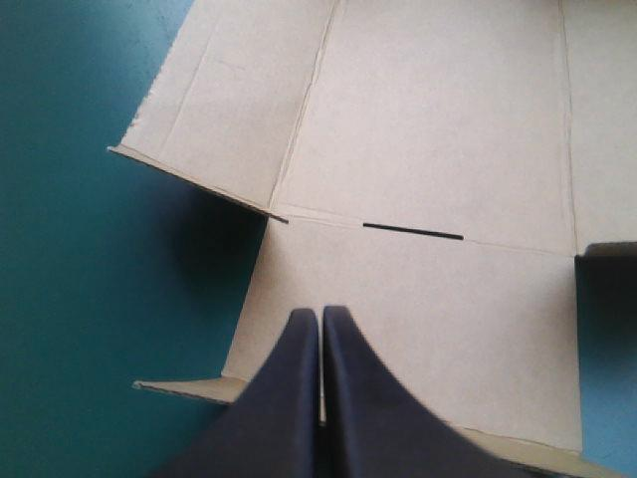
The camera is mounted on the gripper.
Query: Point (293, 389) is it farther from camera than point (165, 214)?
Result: No
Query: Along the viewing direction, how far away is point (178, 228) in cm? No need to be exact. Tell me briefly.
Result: 31 cm.
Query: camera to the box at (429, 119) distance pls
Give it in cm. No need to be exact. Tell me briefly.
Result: Approximately 33 cm.
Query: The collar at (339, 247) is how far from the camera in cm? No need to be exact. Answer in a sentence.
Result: I can't see the collar here.
